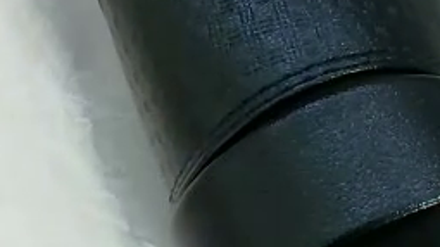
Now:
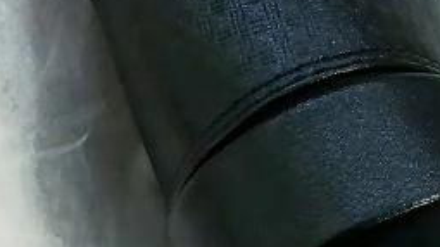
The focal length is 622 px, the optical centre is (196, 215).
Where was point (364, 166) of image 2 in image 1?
moved
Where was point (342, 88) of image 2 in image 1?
moved
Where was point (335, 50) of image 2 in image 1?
moved
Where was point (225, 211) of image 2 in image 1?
on the gripper
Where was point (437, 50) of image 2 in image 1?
on the gripper
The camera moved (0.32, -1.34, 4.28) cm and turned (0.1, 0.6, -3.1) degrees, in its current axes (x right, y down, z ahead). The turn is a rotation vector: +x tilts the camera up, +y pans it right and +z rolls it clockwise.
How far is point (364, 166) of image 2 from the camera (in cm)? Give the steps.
Match in image 1: it moved, so can't triangulate
Depth by eye ≈ 9.2 cm
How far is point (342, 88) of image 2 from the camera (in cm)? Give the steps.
Match in image 1: it moved, so can't triangulate
Depth by eye ≈ 9.6 cm
